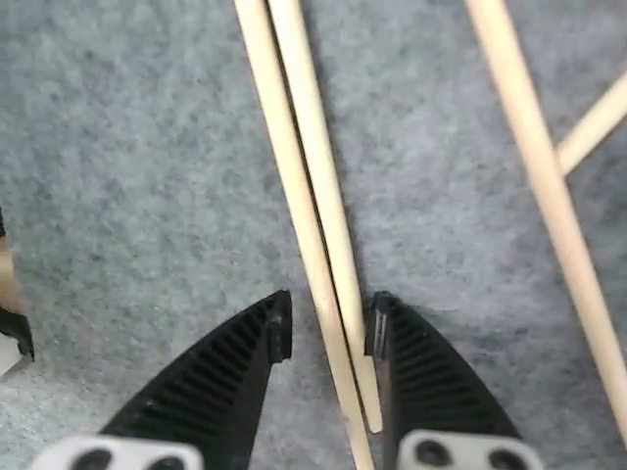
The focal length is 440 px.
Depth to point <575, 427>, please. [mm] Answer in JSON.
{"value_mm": 124}
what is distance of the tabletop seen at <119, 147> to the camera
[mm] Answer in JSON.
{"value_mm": 117}
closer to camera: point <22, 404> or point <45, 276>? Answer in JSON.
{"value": "point <45, 276>"}
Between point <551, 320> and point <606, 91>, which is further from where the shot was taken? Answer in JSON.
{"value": "point <551, 320>"}
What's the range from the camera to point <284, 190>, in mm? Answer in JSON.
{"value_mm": 111}
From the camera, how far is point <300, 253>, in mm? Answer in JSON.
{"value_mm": 119}
